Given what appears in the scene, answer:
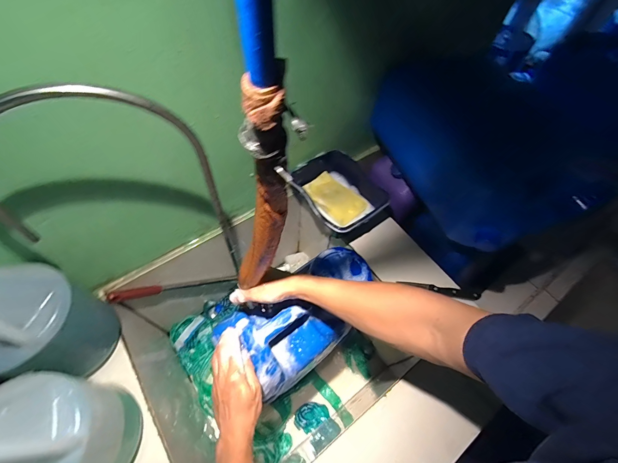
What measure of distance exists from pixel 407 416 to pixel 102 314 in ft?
1.846

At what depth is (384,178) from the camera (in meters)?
0.761

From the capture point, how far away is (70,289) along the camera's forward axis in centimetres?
43.3

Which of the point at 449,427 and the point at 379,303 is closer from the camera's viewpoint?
the point at 379,303

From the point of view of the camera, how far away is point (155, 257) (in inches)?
24.69

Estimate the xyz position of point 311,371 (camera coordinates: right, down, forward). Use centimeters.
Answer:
(0.7, 40.7, 86.1)

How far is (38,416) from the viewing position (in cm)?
31.9

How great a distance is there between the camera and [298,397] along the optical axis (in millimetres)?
824

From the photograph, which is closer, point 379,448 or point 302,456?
point 379,448

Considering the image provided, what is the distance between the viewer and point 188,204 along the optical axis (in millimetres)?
590

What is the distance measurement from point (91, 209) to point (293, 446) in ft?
2.403

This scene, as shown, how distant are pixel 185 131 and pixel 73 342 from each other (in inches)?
14.13

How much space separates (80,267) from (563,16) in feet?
7.531

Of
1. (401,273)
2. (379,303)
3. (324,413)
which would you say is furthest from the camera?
(324,413)

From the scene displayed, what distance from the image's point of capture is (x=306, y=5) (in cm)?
59.0

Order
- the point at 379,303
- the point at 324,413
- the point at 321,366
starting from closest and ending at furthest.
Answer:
the point at 379,303, the point at 324,413, the point at 321,366

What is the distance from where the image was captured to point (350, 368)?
88.3 centimetres

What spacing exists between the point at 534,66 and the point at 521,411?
5.207 feet

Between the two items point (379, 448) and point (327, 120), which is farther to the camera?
point (327, 120)

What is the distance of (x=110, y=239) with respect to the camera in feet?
1.745

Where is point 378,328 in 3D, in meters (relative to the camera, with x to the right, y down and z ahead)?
(0.092, 0.128, 0.391)

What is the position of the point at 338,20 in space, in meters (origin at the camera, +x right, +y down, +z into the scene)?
(0.058, -0.421, 0.588)

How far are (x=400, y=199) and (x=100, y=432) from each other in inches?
28.08
